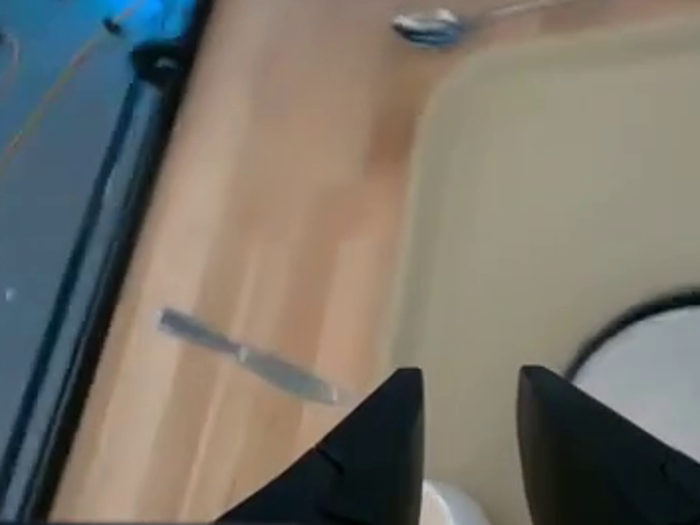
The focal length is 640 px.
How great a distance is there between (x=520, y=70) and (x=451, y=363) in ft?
0.85

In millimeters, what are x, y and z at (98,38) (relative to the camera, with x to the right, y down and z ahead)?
(-929, -829, 2469)

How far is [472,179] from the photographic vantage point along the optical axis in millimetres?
513

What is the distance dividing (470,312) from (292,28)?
0.39 m

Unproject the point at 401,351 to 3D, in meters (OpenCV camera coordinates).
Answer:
(0.038, 0.065, 0.466)

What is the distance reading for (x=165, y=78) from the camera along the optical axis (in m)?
0.74

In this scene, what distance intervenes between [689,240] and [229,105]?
0.47 metres

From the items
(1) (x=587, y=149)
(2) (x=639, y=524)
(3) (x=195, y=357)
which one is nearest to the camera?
(2) (x=639, y=524)

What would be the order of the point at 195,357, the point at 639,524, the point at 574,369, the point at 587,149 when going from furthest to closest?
1. the point at 195,357
2. the point at 587,149
3. the point at 574,369
4. the point at 639,524

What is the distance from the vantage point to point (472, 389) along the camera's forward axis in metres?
0.44

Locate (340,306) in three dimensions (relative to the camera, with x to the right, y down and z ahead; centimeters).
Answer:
(-0.7, 3.6, 52.3)

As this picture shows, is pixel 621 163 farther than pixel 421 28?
No

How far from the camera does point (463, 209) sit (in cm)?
50.6

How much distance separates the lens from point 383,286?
51.1 centimetres

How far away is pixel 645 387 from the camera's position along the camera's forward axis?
36.3cm

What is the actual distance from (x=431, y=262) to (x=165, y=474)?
0.918ft

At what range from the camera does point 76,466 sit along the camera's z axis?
58.2 cm

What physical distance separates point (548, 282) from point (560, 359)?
0.06 metres

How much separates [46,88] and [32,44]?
30.7cm

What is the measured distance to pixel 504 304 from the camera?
0.46 metres

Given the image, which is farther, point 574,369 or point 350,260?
point 350,260

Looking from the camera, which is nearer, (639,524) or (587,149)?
(639,524)

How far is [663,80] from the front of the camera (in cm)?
46.5
